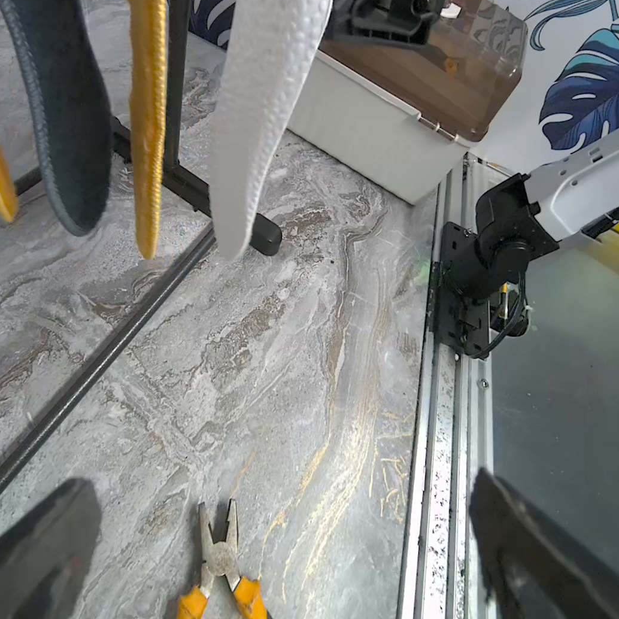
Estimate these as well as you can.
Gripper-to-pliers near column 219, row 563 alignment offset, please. 5.1 cm left and 22.7 cm down should do it.
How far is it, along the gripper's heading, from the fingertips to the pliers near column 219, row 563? I'd say 11.3 cm.
